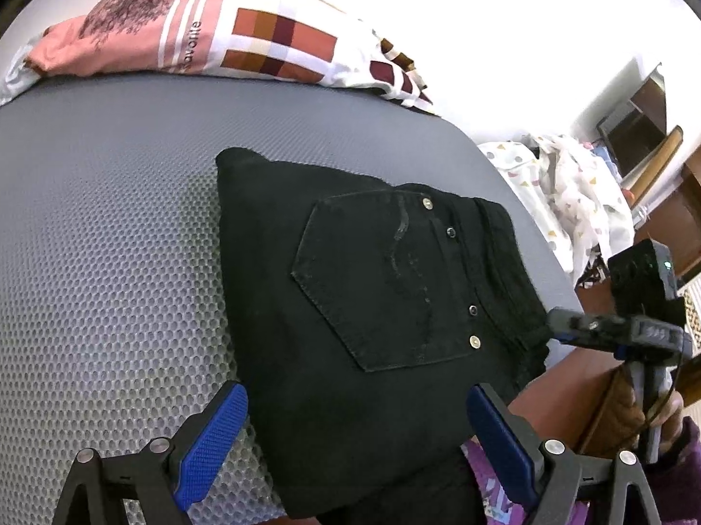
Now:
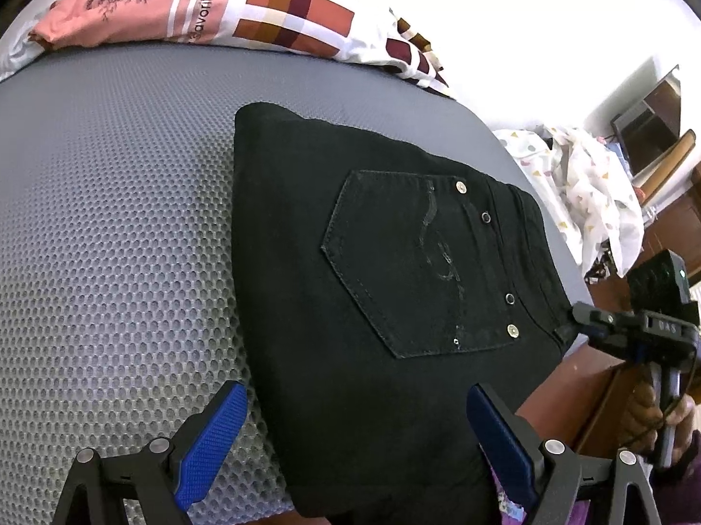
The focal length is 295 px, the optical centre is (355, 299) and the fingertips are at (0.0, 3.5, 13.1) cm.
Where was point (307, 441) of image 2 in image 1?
[289, 443]
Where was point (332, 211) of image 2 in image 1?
[300, 240]
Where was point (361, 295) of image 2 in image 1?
[332, 313]
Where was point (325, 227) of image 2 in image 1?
[294, 255]
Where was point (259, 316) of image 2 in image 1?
[243, 336]
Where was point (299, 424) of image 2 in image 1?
[282, 428]
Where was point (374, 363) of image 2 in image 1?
[344, 377]
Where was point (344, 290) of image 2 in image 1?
[315, 310]
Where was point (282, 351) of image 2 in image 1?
[266, 365]
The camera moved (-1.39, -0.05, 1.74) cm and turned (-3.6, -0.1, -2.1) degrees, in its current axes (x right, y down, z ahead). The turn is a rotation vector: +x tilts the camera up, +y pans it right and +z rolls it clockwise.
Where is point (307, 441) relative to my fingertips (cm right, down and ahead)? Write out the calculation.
In image 1: (289, 443)
Lens distortion: too large to triangulate
Depth by eye ≈ 11.3 cm
Right of the camera ≈ -2.0 cm
Down from the camera ≈ 6.0 cm
Offset = (right, down, depth) - fingertips = (-2.0, 6.0, 11.3) - (0.0, 3.5, 13.1) = (-2.0, 2.5, -1.8) cm
Between the fingers? no
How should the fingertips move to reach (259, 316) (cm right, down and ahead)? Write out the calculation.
In image 1: (243, 336)
Lens distortion: too large to triangulate
Depth by eye ≈ 12.5 cm
Right of the camera = (x - centre x) · depth / focal length = (259 - 355) · 12.5 / 295 = -4.1 cm
Down from the camera = (y - centre y) · depth / focal length = (316 - 299) · 12.5 / 295 = 0.7 cm
Offset = (right, down, depth) - fingertips = (-4.1, 0.7, 12.5) - (0.0, 3.5, 13.1) = (-4.1, -2.8, -0.6) cm
Between the fingers? no
